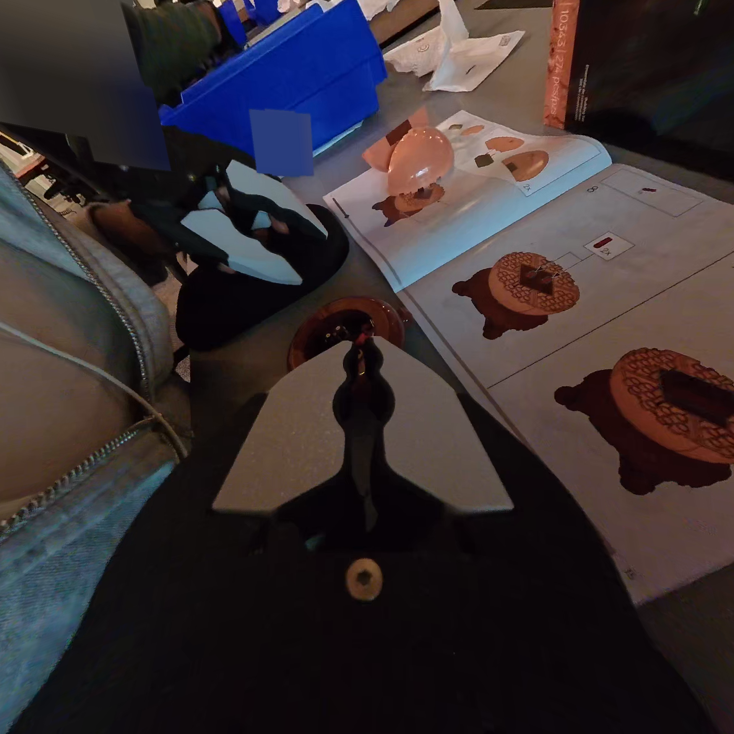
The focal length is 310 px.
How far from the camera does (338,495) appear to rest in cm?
7.1

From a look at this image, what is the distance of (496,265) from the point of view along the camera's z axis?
0.207 metres

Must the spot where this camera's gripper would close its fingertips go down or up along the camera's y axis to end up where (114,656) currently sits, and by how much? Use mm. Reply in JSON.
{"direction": "down", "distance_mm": 49}

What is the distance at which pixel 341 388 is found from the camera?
0.096m

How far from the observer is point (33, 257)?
6.71 inches

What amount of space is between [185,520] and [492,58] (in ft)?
1.752

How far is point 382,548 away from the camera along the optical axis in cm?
14.2

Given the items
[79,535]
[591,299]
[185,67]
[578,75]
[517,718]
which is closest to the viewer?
[517,718]

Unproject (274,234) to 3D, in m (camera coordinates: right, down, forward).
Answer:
(-0.090, -0.130, 0.301)

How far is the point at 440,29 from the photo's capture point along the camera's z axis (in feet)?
1.324

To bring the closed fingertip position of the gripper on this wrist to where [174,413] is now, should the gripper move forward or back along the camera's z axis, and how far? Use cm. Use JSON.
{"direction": "forward", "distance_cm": 8.3}

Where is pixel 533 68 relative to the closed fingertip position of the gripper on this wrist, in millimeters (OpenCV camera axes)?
(178, -307, 185)

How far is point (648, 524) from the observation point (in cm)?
11.7

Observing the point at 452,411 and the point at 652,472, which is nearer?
the point at 452,411

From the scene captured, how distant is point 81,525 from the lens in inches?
4.42

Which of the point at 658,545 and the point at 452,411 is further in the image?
the point at 658,545

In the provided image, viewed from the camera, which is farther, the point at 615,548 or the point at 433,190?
the point at 433,190

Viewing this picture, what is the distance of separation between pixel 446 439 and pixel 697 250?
7.63 inches

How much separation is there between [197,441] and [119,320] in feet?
0.315

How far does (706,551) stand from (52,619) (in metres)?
0.236

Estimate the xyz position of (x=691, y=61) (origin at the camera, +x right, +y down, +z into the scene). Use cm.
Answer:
(17.3, -16.3, 16.4)

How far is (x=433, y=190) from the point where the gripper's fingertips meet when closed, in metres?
0.210

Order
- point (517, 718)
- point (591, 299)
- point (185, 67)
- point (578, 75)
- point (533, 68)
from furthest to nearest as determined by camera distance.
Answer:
point (185, 67), point (533, 68), point (578, 75), point (591, 299), point (517, 718)

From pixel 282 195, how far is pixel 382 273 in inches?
4.39

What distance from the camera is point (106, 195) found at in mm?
227

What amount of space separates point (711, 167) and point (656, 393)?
15.5cm

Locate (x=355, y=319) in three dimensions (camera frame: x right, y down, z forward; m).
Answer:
(-0.008, -0.031, 0.200)
